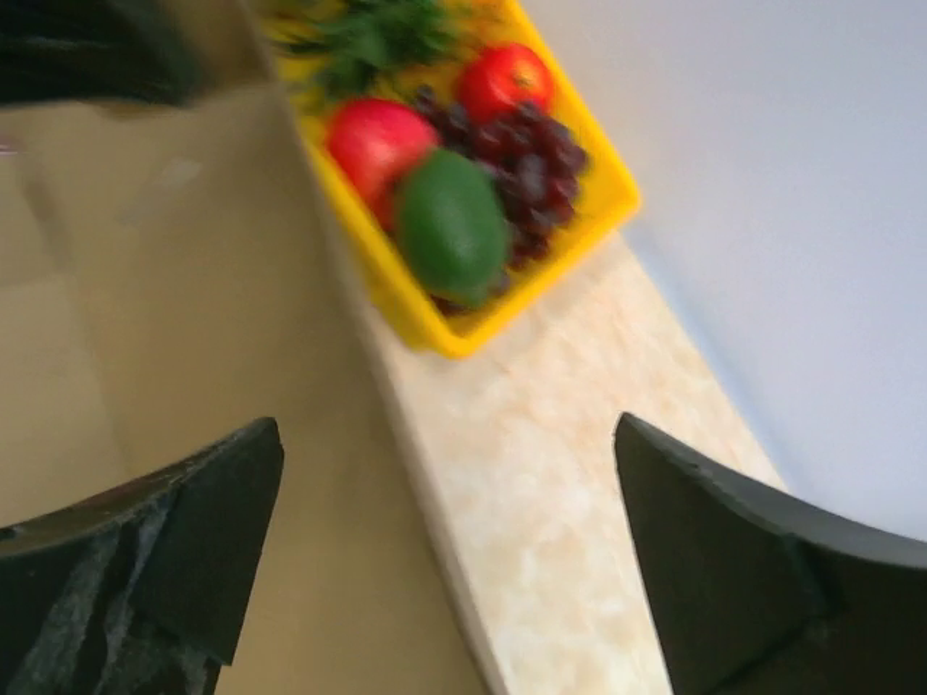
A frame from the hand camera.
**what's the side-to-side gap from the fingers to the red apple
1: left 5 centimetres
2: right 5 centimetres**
1

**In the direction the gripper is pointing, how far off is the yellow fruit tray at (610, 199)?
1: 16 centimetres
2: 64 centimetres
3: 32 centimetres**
3

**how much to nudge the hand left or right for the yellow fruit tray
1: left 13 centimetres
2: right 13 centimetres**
2

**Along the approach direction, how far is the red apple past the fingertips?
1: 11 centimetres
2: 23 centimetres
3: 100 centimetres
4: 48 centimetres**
2

